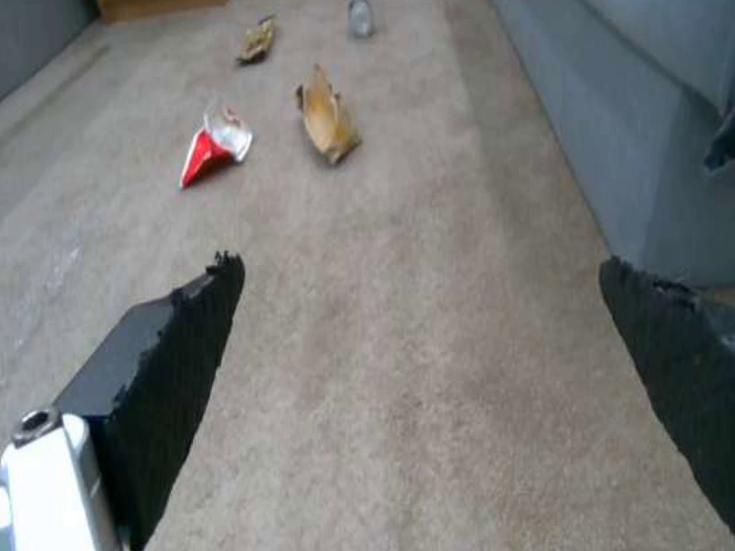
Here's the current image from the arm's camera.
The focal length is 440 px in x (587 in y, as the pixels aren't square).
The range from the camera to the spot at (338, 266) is 0.56 meters.
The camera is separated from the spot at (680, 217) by 0.40 meters.
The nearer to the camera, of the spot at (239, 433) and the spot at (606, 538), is the spot at (606, 538).
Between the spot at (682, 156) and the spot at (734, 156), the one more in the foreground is the spot at (734, 156).
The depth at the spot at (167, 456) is 0.08 meters.
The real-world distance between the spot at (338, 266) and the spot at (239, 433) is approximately 0.20 meters.
